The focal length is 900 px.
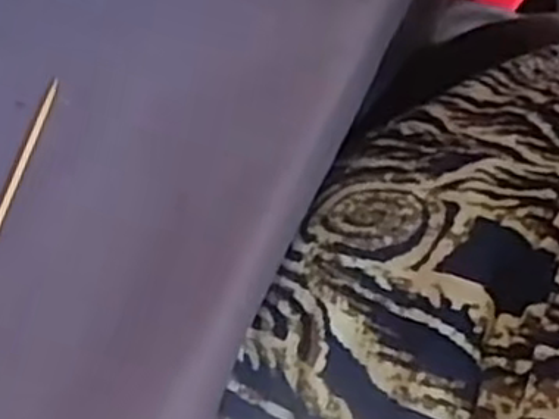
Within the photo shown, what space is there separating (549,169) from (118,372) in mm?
132

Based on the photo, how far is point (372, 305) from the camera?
25.1cm

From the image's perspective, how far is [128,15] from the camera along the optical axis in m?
0.280

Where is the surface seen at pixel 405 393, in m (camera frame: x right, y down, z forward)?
(0.032, 0.047, 0.231)

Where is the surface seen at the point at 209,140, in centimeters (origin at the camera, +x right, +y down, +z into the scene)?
(-2.1, -2.0, 27.3)

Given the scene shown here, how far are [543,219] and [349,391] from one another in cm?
6.9

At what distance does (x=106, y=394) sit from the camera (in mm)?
240

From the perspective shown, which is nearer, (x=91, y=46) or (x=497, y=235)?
(x=497, y=235)

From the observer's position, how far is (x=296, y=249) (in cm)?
27.4

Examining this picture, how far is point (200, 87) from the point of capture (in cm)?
27.7

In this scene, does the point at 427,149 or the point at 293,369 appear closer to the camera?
the point at 293,369

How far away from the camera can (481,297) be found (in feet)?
0.763

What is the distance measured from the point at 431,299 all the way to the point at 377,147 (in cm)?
7.4

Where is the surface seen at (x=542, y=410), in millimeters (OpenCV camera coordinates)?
(58, 45, 200)

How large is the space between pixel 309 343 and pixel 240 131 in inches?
2.69

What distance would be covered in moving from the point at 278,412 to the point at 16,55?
13.3cm

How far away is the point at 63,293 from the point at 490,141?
131 mm

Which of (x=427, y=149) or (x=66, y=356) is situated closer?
(x=66, y=356)

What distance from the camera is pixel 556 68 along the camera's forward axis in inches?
12.51

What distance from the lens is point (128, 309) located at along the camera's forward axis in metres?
0.250

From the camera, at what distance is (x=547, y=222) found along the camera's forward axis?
24.6 cm
